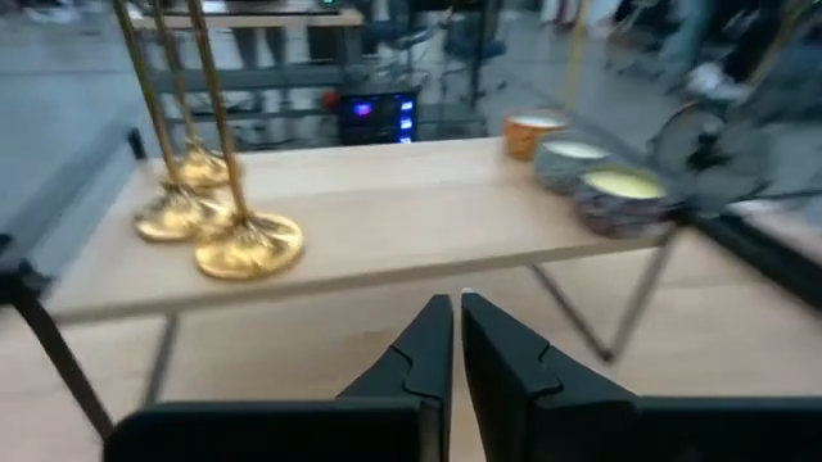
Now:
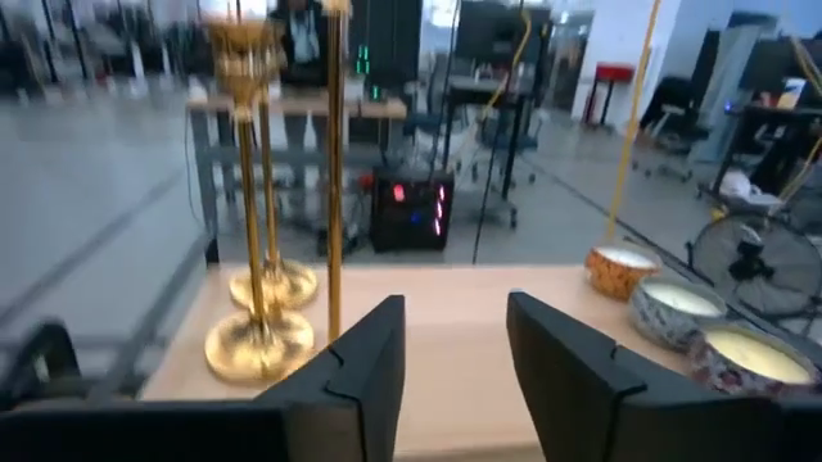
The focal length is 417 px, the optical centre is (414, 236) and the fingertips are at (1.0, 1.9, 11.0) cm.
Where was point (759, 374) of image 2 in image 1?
[620, 195]
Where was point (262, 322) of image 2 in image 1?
[179, 189]
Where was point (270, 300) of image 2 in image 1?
[197, 177]
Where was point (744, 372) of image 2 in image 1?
[608, 196]
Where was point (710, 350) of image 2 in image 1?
[585, 183]
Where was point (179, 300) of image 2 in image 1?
[102, 179]
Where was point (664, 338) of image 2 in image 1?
[556, 184]
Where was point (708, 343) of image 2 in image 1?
[586, 179]
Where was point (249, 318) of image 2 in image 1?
[167, 187]
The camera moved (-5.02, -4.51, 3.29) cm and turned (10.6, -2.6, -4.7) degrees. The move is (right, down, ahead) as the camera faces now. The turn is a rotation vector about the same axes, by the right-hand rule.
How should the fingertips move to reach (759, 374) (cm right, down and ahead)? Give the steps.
Same point in image 1: (620, 195)
Lens distortion: small
With the camera's turn undone = (620, 195) rotated by (-10.6, 2.6, 4.7) degrees = (644, 291)
Parallax in x = 644 − 759 = -115 px
Pixels from centre = 644 − 414 = 230 px
Depth = (focal length × move right − pixels from centre × move ahead) ÷ parallax = (417 × (-5.02) − 230 × 3.29) ÷ (-115) = (-2093.34 − 756.7) ÷ (-115) = -2850.04 ÷ (-115) = 24.8 cm
Right of the camera ≈ 20.8 cm
Down from the camera ≈ 8.3 cm
From the fingertips = (right, down, depth) − fingertips = (20.8, 8.3, 24.8) − (1.0, 1.9, 11.0) = (19.8, 6.4, 13.8) cm
Would the fingertips close on that exact spot? no
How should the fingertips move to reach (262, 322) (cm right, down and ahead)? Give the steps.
Same point in image 1: (179, 189)
Lens distortion: small
With the camera's turn undone = (179, 189) rotated by (-10.6, 2.6, 4.7) degrees = (206, 249)
Parallax in y = 249 − 322 = -73 px
Pixels from centre = 249 − 236 = 13 px
Depth = (focal length × move down − pixels from centre × move ahead) ÷ parallax = (417 × (-4.51) − 13 × 3.29) ÷ (-73) = (-1880.67 − 42.77) ÷ (-73) = -1923.44 ÷ (-73) = 26.3 cm
Right of the camera = (x − centre x) × depth ÷ focal length = (262 − 414) × 26.3 ÷ 417 = -9.6 cm
Down from the camera = (y − centre y) × depth ÷ focal length = (322 − 236) × 26.3 ÷ 417 = 5.4 cm
From the fingertips = (right, down, depth) − fingertips = (-9.6, 5.4, 26.3) − (1.0, 1.9, 11.0) = (-10.6, 3.5, 15.3) cm
Would the fingertips close on that exact spot? no
